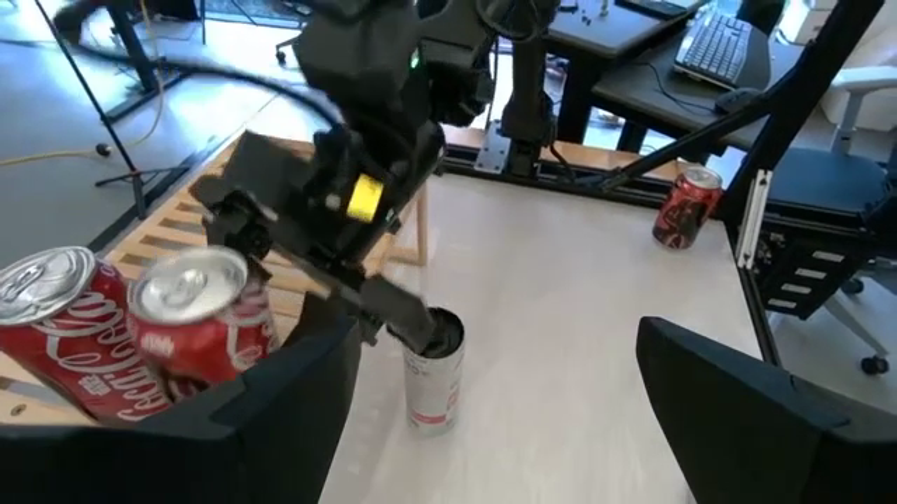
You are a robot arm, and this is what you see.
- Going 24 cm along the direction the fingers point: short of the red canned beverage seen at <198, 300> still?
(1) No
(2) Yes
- 1
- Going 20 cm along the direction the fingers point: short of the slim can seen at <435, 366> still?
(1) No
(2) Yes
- 2
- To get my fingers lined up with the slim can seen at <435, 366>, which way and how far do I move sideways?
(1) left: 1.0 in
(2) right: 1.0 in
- 1
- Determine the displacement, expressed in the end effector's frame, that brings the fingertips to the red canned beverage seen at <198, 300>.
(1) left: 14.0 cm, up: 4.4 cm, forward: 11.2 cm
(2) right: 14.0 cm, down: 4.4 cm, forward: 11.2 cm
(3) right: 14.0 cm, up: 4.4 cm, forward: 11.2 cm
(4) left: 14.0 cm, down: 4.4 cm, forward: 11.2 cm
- 4
